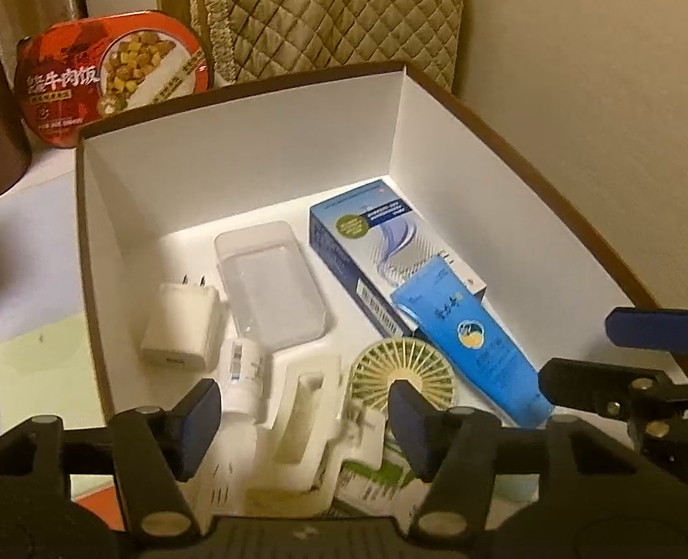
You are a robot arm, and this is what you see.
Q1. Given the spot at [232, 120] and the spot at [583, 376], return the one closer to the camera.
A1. The spot at [583, 376].

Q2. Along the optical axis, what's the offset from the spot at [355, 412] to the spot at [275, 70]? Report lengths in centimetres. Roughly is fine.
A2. 30 cm.

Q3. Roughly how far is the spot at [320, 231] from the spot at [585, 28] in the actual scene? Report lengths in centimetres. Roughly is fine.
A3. 53 cm.

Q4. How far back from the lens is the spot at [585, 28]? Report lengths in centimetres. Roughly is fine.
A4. 54 cm.

